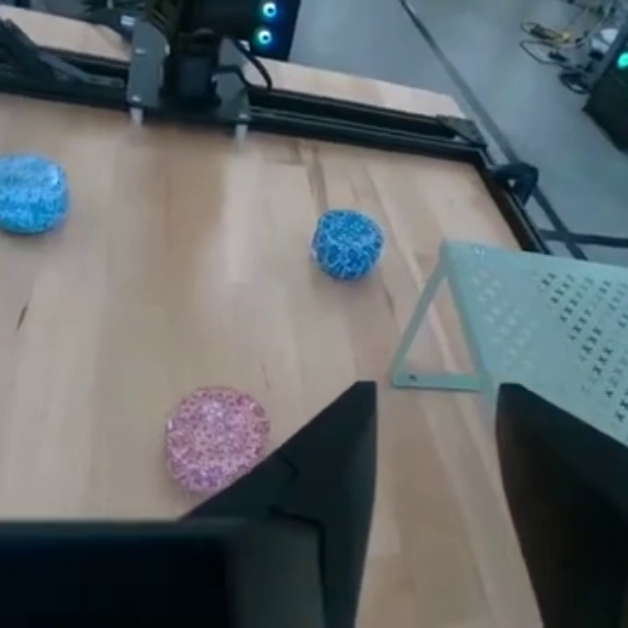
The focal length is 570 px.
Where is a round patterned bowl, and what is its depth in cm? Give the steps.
Location: (215, 438)
Edge pixels: (166, 440), (266, 440)
Apparent size = 266 − 166 = 100 px
True size ≈ 5.7 cm
Depth = focal length × true size / apparent size = 570 × 5.7 / 100 = 32.5 cm
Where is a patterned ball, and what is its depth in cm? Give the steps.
Location: (18, 180)
Edge pixels: (20, 156), (20, 232)
Apparent size = 232 − 156 = 76 px
True size ≈ 6.1 cm
Depth = focal length × true size / apparent size = 570 × 6.1 / 76 = 45.8 cm
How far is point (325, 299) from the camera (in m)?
0.499
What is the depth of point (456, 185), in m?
0.706
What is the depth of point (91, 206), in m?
0.485
